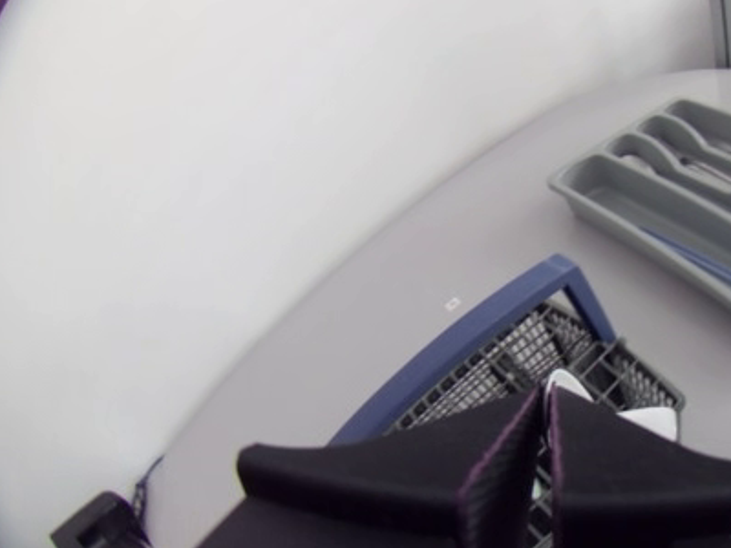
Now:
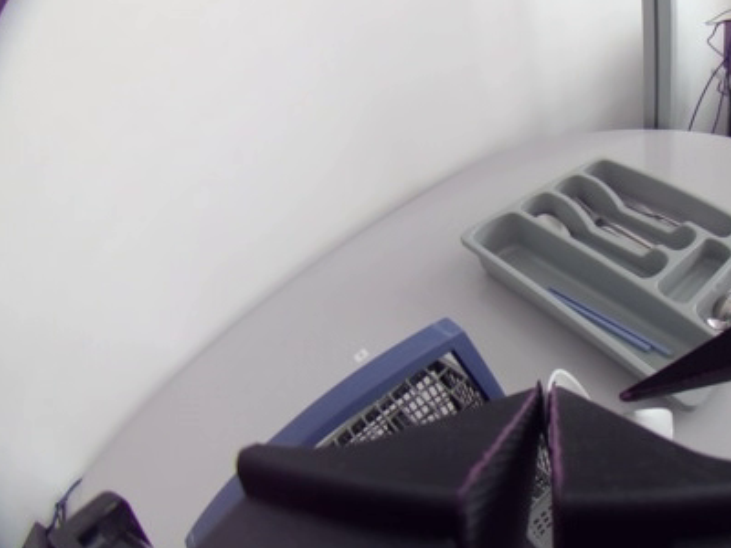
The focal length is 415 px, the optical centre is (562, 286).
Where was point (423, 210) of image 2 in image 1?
[503, 160]
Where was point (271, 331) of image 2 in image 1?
[357, 289]
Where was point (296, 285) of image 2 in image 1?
[380, 242]
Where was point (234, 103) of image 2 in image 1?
[299, 73]
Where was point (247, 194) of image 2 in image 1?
[322, 159]
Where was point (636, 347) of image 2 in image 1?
out of view
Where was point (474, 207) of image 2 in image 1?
[555, 153]
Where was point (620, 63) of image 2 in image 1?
[686, 4]
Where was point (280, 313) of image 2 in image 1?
[365, 270]
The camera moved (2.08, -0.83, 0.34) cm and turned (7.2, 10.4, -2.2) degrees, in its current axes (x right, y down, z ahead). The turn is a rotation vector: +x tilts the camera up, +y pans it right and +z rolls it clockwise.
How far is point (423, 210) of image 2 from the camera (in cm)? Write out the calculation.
Same point in image 1: (503, 160)
Lens distortion: too large to triangulate
Depth by eye ≈ 70.4 cm
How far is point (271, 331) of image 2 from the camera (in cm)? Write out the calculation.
Same point in image 1: (357, 289)
Lens distortion: too large to triangulate
Depth by eye ≈ 51.8 cm
